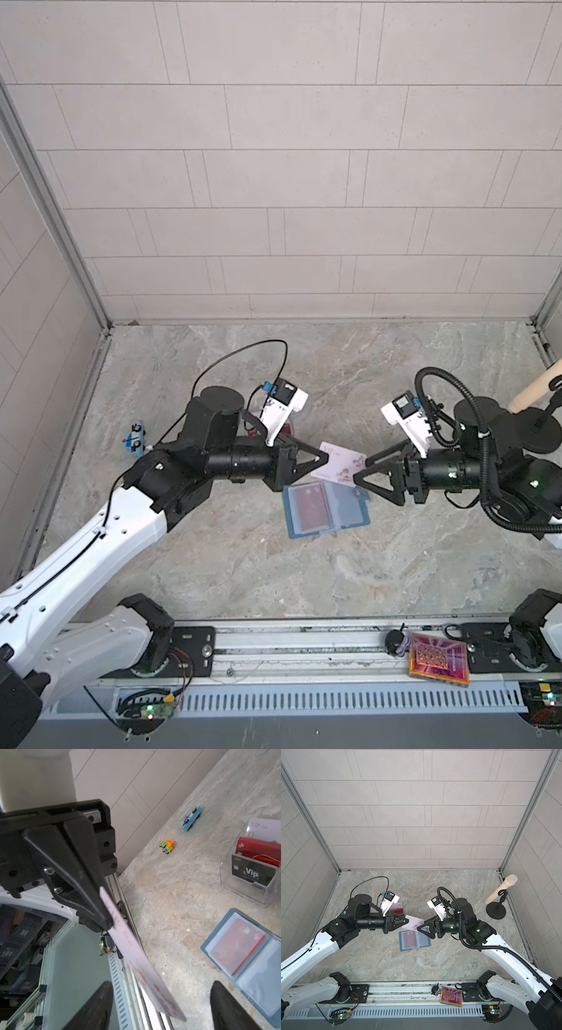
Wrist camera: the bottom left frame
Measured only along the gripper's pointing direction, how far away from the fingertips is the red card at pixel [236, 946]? 16 centimeters.
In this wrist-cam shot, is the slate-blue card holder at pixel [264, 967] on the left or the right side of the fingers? Right.
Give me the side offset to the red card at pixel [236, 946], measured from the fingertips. 14 centimeters to the right.
